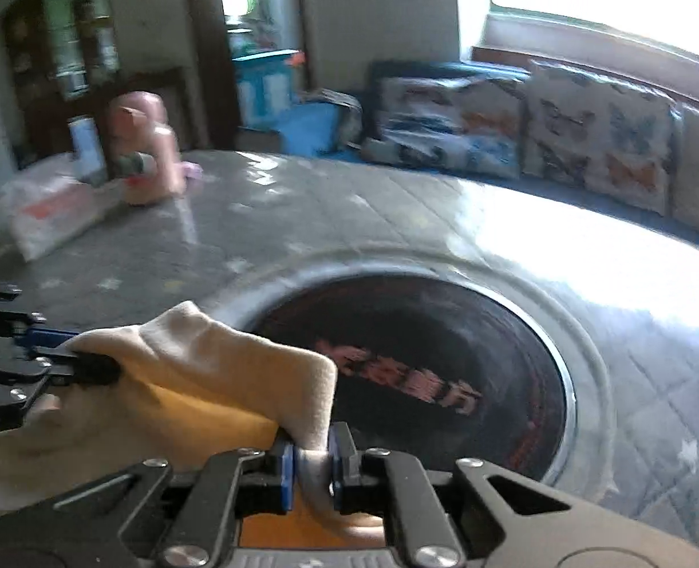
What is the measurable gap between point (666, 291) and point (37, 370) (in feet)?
1.625

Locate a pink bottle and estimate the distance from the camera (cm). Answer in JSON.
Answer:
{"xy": [145, 162], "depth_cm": 49.6}

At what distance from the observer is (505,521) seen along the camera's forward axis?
0.062 meters

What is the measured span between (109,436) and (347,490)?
155 millimetres

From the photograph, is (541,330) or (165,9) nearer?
(541,330)

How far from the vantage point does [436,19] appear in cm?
166.4

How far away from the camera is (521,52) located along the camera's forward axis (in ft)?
5.635

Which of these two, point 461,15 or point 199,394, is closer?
point 199,394

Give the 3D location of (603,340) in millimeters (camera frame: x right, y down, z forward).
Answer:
(196, 38, 284)

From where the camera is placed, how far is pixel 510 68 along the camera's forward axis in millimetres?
1643

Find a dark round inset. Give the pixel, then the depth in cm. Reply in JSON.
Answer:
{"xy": [454, 369], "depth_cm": 27.3}

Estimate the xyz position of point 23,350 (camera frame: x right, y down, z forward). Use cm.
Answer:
(-18.1, 3.2, 18.5)

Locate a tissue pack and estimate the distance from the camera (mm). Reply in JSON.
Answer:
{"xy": [48, 214], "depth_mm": 440}

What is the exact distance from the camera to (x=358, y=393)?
0.848ft

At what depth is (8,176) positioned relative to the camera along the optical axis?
3.217 m

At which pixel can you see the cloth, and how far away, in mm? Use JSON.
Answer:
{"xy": [208, 386], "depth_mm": 161}

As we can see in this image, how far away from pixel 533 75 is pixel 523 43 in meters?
0.803

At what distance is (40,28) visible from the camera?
288.7cm

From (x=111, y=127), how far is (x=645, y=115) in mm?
1695

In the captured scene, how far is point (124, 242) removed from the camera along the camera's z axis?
0.448 metres
